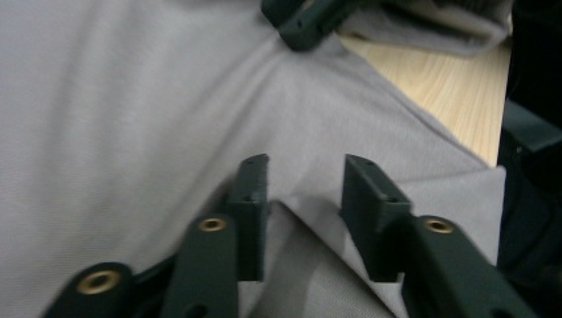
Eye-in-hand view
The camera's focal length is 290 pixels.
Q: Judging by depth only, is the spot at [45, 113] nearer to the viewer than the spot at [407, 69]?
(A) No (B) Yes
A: (B) Yes
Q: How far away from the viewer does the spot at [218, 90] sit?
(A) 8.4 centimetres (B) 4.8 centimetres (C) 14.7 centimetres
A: (C) 14.7 centimetres
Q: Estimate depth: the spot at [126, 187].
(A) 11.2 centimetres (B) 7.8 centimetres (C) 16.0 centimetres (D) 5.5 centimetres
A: (A) 11.2 centimetres
